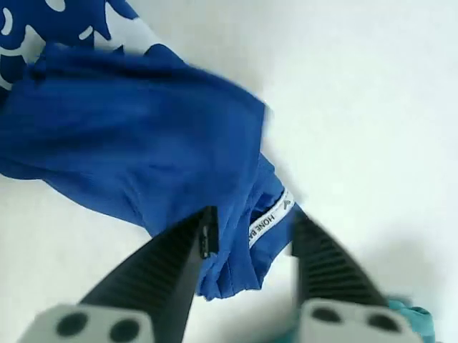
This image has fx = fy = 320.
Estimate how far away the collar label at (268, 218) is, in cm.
19.3
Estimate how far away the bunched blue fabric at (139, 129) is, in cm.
17.6
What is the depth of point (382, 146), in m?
0.201
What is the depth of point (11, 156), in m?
0.168
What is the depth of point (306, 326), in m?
0.071
